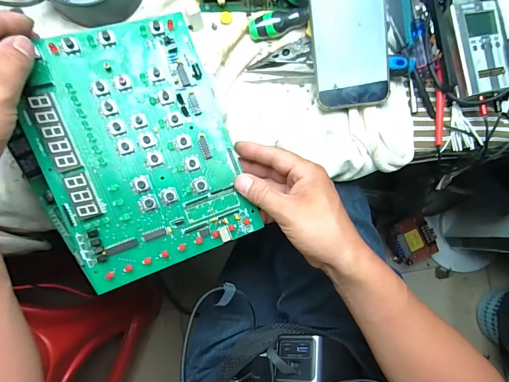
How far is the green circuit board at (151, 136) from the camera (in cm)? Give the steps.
Edge pixels: (71, 33), (169, 267)
Physical size ≈ 22.8 cm
Size in pixels = √((169 - 71)² + (267 - 33)²) = 254 px
Focal length ≈ 330 px
Depth = focal length · physical size / size in pixels = 330 · 22.8 / 254 = 29.6 cm
